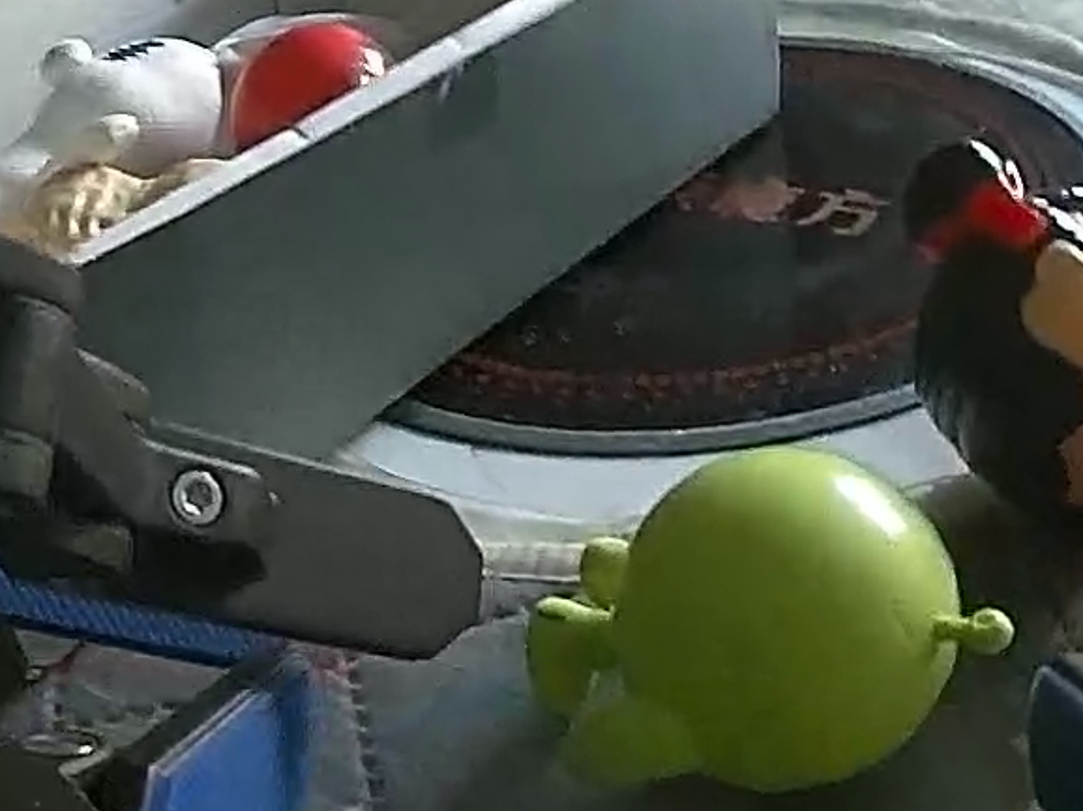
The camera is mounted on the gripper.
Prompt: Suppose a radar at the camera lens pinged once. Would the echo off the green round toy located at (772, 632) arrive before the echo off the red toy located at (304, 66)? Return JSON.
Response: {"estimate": "yes"}

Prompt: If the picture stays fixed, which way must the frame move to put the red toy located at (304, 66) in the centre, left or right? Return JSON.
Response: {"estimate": "left"}

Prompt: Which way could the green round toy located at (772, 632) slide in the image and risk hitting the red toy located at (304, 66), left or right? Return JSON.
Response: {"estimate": "left"}

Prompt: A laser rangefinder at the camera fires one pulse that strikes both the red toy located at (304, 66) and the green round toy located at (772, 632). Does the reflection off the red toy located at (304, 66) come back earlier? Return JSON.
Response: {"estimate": "no"}

